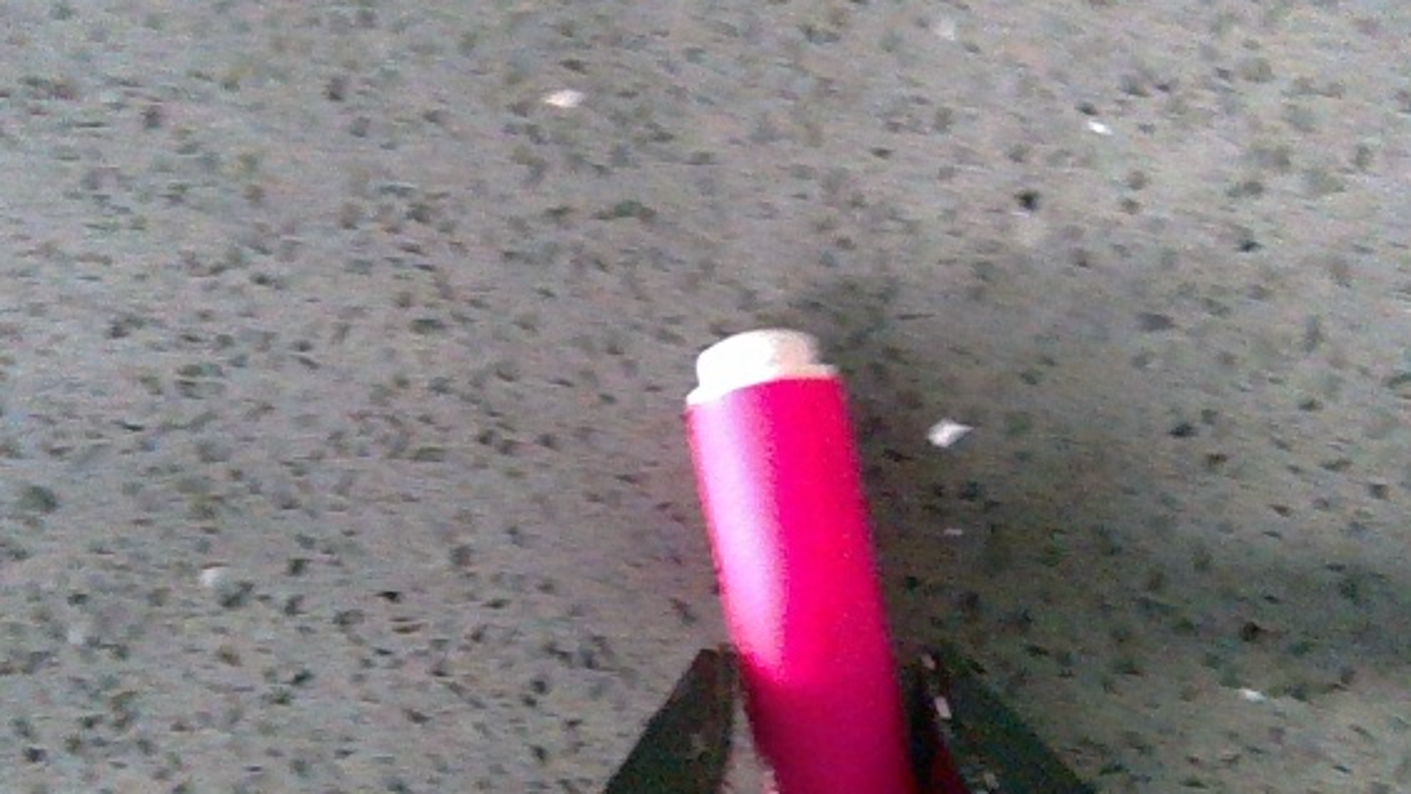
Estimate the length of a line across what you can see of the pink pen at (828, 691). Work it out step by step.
Actual span ≈ 1.4 cm
Opposite edges: (747, 707), (894, 680)
Span in the image = √((894 − 747)² + (707 − 680)²) = 149 px
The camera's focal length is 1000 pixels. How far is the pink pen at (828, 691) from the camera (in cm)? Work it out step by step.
Depth = focal length × actual span ÷ span in the image = 1000 × 1.4 ÷ 149 = 9.4 cm
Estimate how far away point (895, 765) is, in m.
0.090
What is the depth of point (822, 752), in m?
0.088
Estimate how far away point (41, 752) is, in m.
0.115
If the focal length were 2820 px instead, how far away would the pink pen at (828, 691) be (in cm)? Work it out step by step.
Depth = focal length × actual span ÷ span in the image = 2820 × 1.4 ÷ 149 = 26.5 cm
